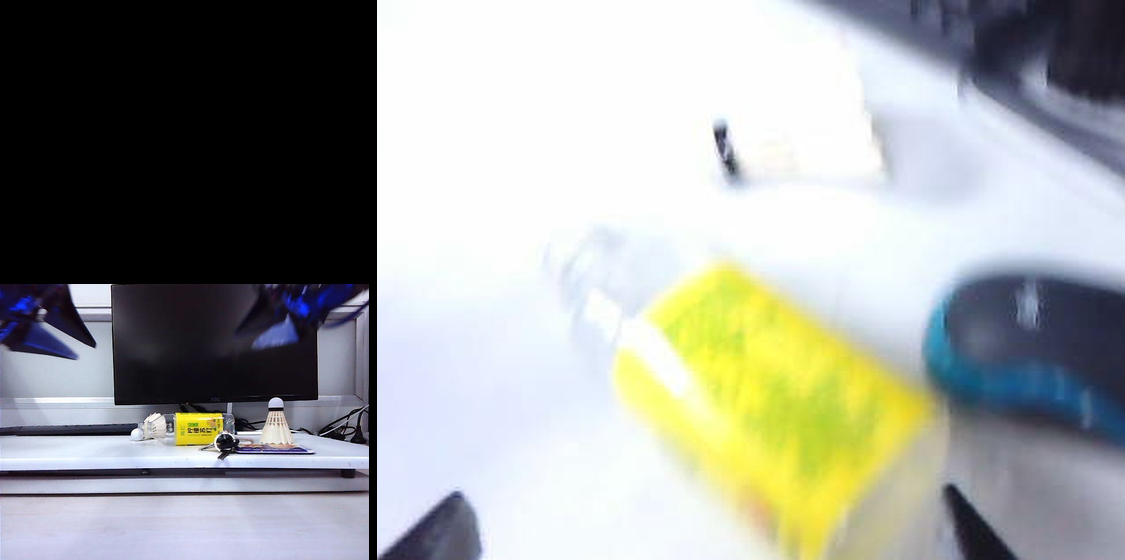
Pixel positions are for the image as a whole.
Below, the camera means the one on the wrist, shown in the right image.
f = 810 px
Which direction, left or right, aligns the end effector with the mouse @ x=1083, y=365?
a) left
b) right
b

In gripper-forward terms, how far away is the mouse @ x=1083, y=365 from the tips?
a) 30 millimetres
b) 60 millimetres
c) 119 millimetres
c

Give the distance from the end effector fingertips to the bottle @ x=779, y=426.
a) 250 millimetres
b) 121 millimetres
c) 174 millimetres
b

